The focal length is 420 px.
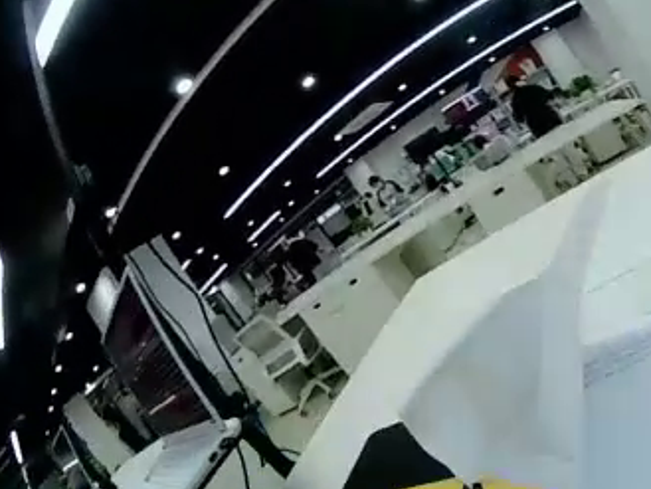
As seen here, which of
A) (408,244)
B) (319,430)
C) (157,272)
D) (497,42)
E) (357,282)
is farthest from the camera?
(497,42)

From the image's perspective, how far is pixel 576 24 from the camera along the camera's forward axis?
17.146 ft

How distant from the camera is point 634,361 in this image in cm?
25.5

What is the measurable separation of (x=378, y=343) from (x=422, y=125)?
5684 millimetres

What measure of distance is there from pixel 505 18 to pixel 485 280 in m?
6.369

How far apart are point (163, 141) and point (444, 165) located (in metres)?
3.632

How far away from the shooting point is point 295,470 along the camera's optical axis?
1.931 feet

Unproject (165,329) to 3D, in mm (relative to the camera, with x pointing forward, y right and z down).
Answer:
(509, -214, 99)

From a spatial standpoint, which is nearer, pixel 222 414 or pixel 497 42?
pixel 222 414

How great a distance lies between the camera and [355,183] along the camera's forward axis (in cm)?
601.2

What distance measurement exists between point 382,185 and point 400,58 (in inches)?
71.87

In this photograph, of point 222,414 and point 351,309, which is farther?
point 351,309

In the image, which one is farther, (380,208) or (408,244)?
(380,208)

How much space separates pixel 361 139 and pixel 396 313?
5.432 m

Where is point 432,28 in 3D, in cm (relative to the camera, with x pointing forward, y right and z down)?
(459.3, 110.1, -270.3)

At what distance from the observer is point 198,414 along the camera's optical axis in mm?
522

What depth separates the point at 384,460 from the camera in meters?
0.430

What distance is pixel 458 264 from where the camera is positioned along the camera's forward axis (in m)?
1.025

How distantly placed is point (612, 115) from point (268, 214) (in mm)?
5142

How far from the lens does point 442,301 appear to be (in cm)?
83.1

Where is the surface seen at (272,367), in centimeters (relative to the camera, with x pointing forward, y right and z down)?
(339.0, -48.1, 99.0)

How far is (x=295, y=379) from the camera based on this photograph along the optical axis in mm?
3414

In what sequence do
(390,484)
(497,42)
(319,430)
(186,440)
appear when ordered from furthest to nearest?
(497,42) → (319,430) → (186,440) → (390,484)
